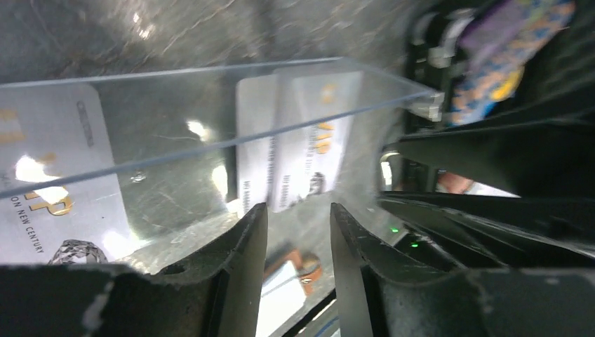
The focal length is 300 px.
Q: Estimate how far from the lens pixel (365, 321) is. Round it.
A: 7 cm
Q: Estimate how far from the lens pixel (76, 173) is. Round it.
A: 12 cm
Q: Estimate how far from the lens pixel (237, 93) is. Round it.
A: 15 cm
Q: Estimate how far from the lens pixel (19, 104) is. Round it.
A: 10 cm
Q: Estimate how far from the lens pixel (175, 73) is. Round it.
A: 13 cm
Q: Estimate how far from the lens pixel (208, 71) is. Round it.
A: 14 cm
Q: What's the distance from my viewpoint to pixel (360, 299)? Round it.
A: 7 cm
